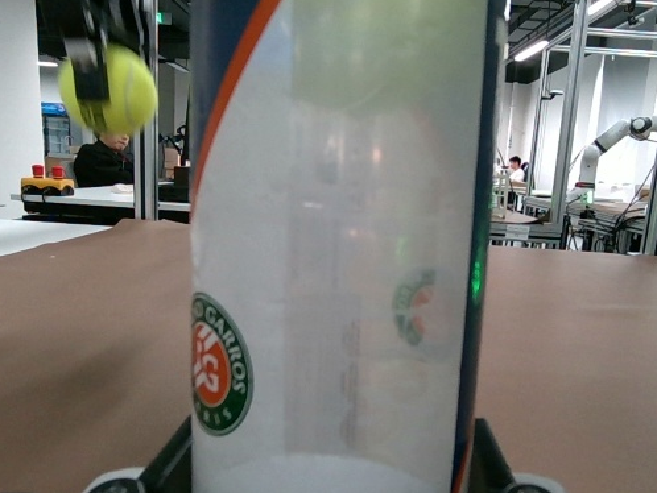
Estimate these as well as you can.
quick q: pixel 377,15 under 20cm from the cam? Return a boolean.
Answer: True
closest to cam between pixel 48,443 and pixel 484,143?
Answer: Pixel 484,143
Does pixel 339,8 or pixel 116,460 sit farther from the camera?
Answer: Pixel 116,460
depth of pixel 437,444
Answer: 10.2cm
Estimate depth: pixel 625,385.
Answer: 39.9cm
